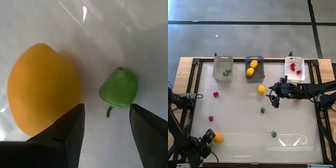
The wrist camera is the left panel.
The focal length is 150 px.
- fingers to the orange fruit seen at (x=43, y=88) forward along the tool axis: 6 millimetres.
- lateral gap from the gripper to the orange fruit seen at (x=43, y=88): Left: 48 millimetres.
